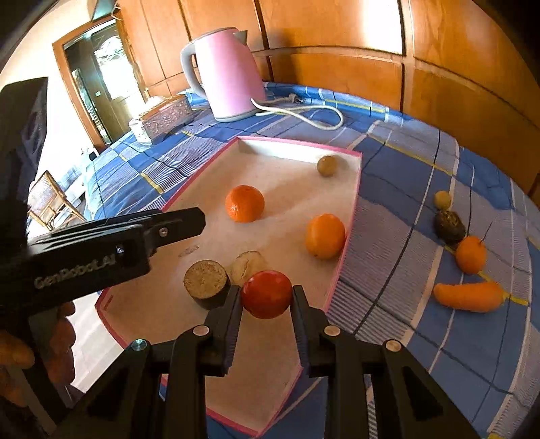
Operator: I want to know how far the spot at column 240, row 196 is from the camera. Report lengths in metres. No need to be exact. Format: JSON
Robot: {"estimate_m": 0.20}
Operator: I want to know how far the spot at column 340, row 132 is from the camera. Report lengths in metres. No need to be exact. Format: JSON
Robot: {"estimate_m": 0.32}
Operator: I want to know how far the spot at column 377, row 110 is from the camera. Report lengths in metres. No need to be exact. Format: JSON
Robot: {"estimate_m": 0.36}
Operator: I want to know how far the spot at column 279, row 159 is from the camera. Report lengths in metres. No need to be exact. Format: JSON
Robot: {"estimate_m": 0.28}
